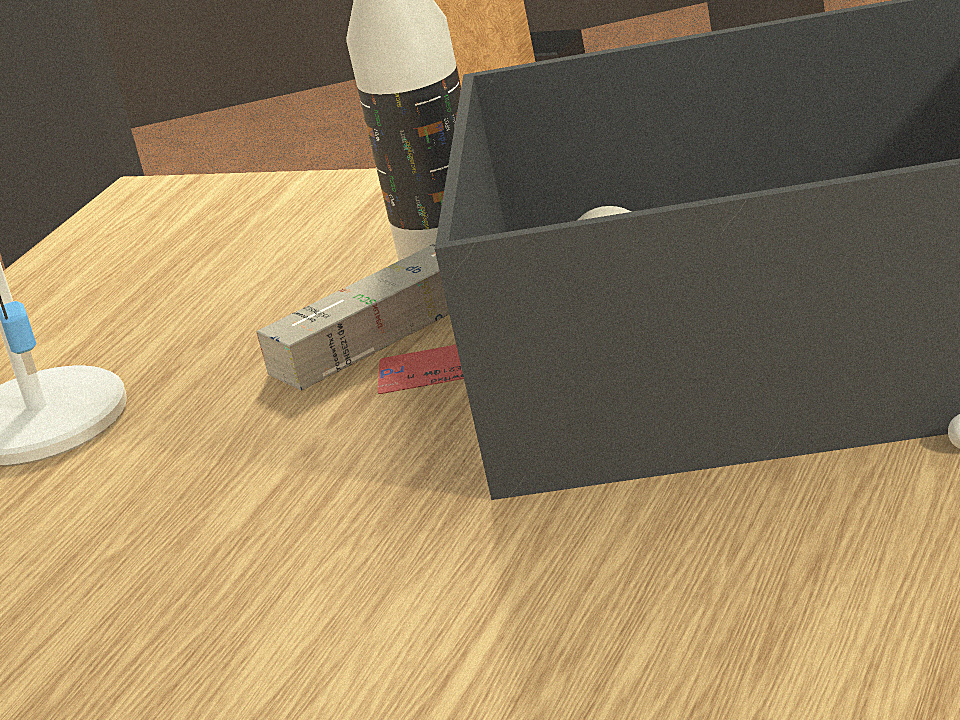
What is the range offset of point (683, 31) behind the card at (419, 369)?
Just about 3.31 metres.
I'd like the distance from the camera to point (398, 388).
1.39 metres from the camera.
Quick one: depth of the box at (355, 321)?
Maybe 1.43 metres.
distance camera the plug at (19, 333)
Roughly 1.25 metres from the viewpoint.
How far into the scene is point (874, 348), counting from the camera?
It's about 1.17 metres away.
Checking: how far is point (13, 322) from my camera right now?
About 1.25 metres from the camera.
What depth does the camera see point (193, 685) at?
Depth: 1.12 metres.
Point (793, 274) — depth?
I'd say 1.16 metres.
